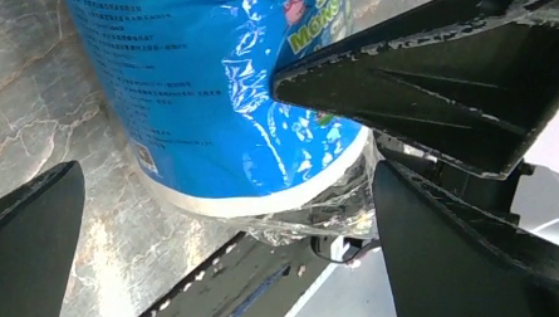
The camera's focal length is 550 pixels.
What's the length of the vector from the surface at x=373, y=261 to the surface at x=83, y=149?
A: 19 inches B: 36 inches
A: 19 inches
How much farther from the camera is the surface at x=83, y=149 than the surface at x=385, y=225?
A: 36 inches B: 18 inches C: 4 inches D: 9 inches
C: 4 inches
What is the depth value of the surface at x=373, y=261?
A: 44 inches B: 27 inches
B: 27 inches
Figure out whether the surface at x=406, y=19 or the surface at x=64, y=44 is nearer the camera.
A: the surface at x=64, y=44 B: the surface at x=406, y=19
B: the surface at x=406, y=19
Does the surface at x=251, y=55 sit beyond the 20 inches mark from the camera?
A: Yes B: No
B: No
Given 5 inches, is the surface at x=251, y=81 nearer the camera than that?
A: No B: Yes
A: No
